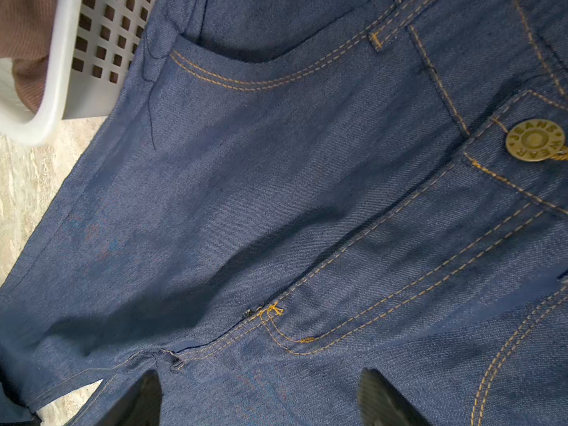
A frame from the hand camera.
<question>In a right-to-left scan of the image, is the white basket at (100, 23) met after or before the midpoint?</question>
<answer>After</answer>
<question>Which answer, right or left, is the true side of the gripper where the brass button at (535, 138) sits in the camera view?</question>
<answer>Right</answer>
<question>Nudging the brass button at (535, 138) so it sits nearer the image's vertical centre line means moving it which way, right or left?</question>
<answer>Left</answer>
